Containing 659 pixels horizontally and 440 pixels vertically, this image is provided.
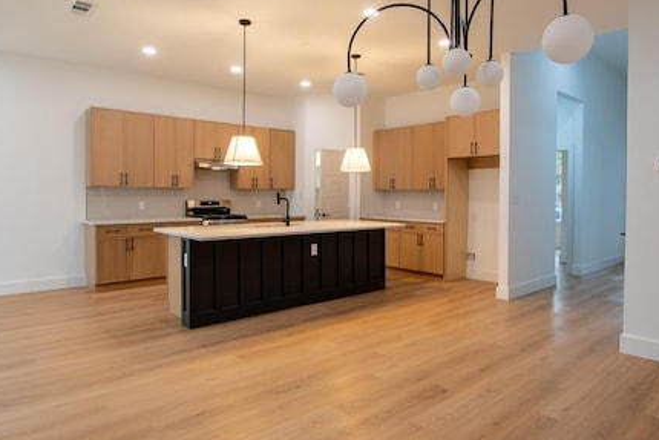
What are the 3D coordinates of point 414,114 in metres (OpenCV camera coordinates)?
(1.53, -1.91, 7.80)

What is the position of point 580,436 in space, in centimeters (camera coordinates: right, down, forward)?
(139, 119, 252)

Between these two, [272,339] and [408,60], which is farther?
[408,60]

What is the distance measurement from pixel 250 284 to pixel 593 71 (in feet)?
21.9

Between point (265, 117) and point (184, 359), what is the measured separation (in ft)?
17.2

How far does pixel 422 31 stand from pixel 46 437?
4610 mm

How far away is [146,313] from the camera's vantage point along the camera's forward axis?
193 inches

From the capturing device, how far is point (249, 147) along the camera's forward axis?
4.61m

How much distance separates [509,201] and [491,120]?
1281 mm

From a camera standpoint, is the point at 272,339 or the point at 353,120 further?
the point at 353,120

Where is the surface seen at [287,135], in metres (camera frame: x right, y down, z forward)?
(-0.74, -1.51, 7.77)

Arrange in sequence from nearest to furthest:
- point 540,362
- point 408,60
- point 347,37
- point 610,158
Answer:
point 540,362 < point 347,37 < point 408,60 < point 610,158

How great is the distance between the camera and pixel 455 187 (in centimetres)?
671

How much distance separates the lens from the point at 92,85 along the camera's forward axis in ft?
20.2

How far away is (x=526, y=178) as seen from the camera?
5.75 meters

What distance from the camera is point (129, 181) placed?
20.4 ft

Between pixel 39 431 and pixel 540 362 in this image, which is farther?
pixel 540 362

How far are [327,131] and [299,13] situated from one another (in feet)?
12.5

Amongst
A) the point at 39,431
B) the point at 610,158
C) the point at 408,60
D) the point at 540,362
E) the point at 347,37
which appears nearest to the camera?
the point at 39,431

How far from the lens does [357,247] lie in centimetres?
588

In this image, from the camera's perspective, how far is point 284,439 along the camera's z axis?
8.15 feet

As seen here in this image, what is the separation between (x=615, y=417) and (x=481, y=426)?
2.78 feet

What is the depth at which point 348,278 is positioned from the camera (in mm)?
5788
